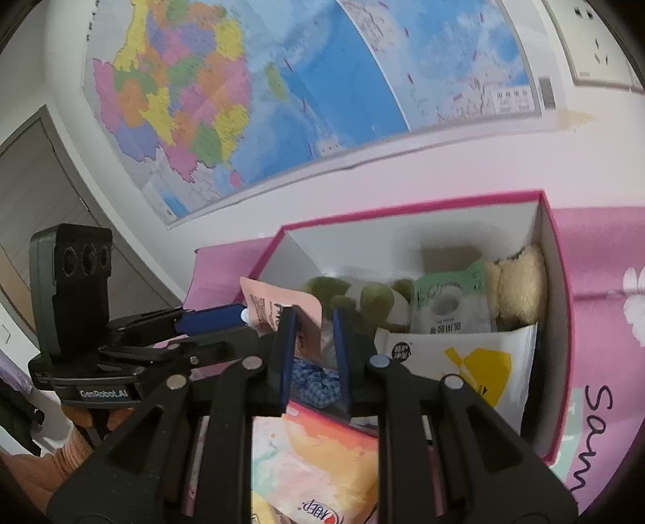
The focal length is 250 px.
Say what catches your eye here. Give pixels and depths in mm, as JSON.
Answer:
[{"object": "green-white packet", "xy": [447, 302], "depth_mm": 171}, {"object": "beige plush", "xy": [519, 282], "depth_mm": 135}, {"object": "white-yellow bag", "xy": [464, 363], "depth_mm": 128}]

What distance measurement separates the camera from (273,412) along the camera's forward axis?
2.50 inches

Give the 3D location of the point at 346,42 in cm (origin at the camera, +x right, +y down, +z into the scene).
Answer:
(2.9, -18.6, 15.8)

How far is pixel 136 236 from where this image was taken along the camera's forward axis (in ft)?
3.808

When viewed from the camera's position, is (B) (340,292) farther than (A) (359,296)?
Yes

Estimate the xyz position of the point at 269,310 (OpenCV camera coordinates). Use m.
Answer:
(-0.026, 0.034, 0.146)

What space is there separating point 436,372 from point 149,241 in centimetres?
127.9

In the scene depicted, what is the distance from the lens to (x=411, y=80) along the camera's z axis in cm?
16.1

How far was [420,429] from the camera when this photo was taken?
0.045 meters

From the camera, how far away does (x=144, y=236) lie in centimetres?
103.5

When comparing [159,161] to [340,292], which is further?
[159,161]

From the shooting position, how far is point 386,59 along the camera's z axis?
0.156 m

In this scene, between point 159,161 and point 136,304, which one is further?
point 136,304

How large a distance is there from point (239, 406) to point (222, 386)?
0.010 metres

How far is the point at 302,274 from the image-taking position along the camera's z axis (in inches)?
12.84

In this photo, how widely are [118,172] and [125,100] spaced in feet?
1.369

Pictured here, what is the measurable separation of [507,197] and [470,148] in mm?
65

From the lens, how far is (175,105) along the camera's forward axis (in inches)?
12.03
